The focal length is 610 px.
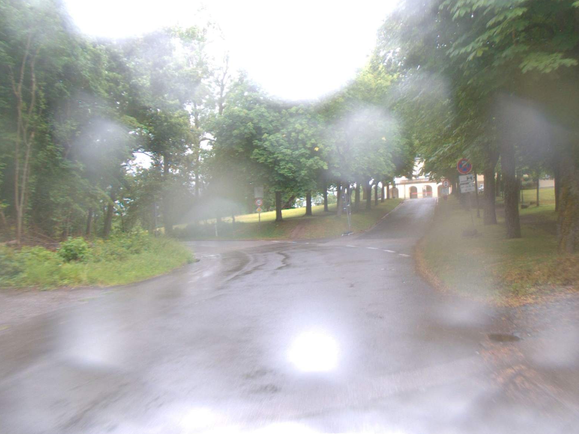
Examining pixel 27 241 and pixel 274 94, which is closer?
pixel 27 241

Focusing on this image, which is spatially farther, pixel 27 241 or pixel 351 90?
pixel 351 90

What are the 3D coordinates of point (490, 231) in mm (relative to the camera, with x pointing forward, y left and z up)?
(24956, -8395, -600)

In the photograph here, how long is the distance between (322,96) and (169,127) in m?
16.0

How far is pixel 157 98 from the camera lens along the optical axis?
114 feet

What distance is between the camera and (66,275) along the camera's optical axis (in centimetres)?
1752

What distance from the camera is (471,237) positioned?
896 inches

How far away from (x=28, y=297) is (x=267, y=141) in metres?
30.9

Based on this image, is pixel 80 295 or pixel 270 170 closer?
pixel 80 295

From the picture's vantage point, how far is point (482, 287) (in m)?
11.6

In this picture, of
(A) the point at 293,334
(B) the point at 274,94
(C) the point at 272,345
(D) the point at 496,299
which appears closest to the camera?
(C) the point at 272,345

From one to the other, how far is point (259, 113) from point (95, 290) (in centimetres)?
3062

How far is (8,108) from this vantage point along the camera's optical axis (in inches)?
1060

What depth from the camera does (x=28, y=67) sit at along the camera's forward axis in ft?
91.4

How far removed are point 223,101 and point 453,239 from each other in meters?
36.6

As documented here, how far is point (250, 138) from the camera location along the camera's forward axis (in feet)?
151

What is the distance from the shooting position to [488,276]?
479 inches

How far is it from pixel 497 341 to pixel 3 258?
1496 centimetres

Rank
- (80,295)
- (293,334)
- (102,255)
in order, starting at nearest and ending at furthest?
(293,334) → (80,295) → (102,255)

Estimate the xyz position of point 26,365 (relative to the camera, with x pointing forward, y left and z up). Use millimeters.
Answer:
(7148, 3046, -1638)

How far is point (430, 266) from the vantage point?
57.5ft

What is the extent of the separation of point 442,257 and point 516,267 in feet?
19.0

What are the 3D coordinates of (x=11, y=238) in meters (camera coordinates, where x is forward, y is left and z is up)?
(23.45, 10.58, -0.77)
